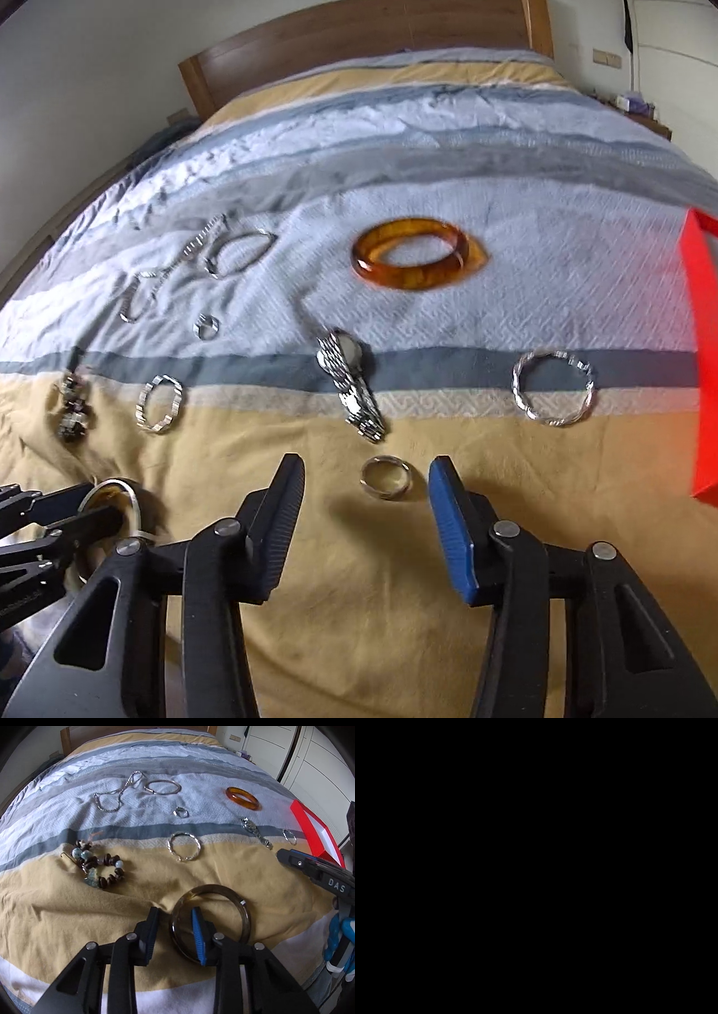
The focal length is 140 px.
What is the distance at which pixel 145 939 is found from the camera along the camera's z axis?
0.241ft

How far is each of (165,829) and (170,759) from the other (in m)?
0.359

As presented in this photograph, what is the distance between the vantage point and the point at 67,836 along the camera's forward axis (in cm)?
13.2

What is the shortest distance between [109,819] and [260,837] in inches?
8.67

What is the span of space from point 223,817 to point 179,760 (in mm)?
312

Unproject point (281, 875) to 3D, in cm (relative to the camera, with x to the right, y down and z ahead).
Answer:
(14.2, 0.1, 14.1)

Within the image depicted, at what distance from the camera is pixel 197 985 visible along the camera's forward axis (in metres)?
0.083

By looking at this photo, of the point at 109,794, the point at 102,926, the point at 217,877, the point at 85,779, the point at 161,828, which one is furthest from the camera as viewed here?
the point at 85,779

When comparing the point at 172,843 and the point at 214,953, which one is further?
the point at 172,843

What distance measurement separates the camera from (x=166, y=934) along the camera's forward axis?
0.327 feet

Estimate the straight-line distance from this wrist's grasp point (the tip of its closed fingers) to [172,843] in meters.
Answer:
0.074

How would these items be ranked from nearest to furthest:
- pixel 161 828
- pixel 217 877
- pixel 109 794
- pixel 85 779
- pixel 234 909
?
pixel 234 909
pixel 217 877
pixel 161 828
pixel 109 794
pixel 85 779

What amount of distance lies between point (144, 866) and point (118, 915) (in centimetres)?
5.2

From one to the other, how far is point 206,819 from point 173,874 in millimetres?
103

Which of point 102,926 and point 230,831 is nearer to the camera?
point 102,926

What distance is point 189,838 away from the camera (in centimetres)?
16.0

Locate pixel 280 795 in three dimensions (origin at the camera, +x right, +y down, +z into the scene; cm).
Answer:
(34.0, -25.7, 28.7)

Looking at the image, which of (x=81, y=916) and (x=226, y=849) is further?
(x=226, y=849)

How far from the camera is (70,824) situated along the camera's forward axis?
14.2 cm

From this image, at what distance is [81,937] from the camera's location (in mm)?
86

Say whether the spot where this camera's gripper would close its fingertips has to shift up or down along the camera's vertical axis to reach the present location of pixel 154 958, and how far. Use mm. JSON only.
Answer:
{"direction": "down", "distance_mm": 28}

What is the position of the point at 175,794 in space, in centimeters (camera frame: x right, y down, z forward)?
(0.0, -14.0, 20.6)

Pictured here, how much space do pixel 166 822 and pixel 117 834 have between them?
64 millimetres

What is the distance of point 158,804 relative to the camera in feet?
0.617

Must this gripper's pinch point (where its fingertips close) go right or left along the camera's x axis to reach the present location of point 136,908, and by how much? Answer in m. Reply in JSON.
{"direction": "left", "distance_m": 0.031}

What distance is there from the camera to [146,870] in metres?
0.127

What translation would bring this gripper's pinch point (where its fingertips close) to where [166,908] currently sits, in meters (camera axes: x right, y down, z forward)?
(-0.007, -0.007, -0.021)
